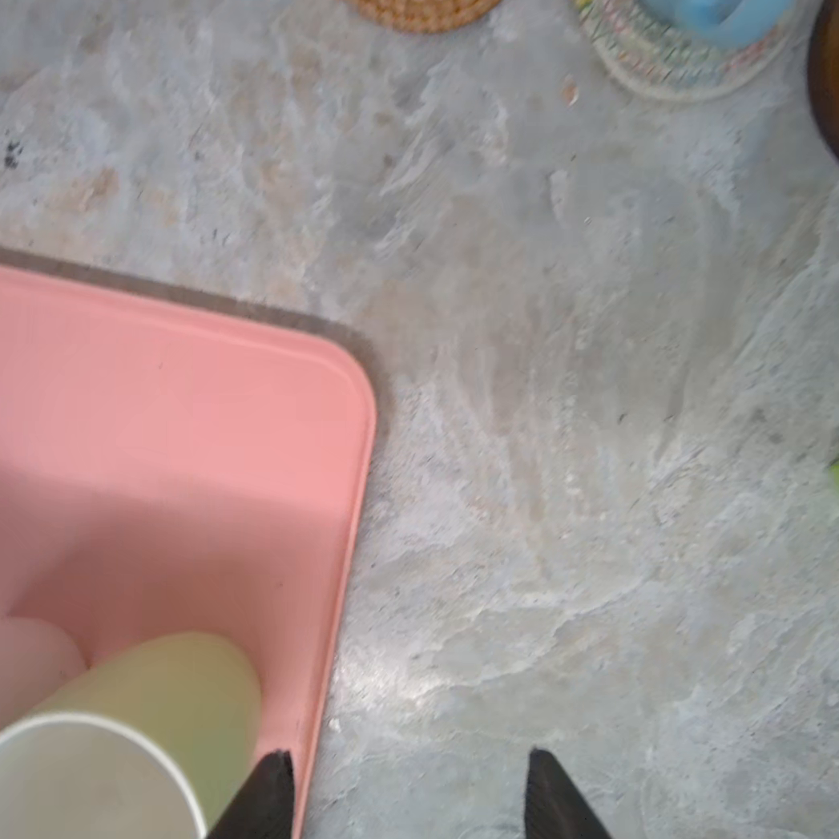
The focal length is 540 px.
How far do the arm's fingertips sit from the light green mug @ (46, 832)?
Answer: 18.0 centimetres.
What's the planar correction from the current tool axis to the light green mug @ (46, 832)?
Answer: Left by 13.0 centimetres and down by 11.0 centimetres.
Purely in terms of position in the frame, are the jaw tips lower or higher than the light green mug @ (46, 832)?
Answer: Higher.
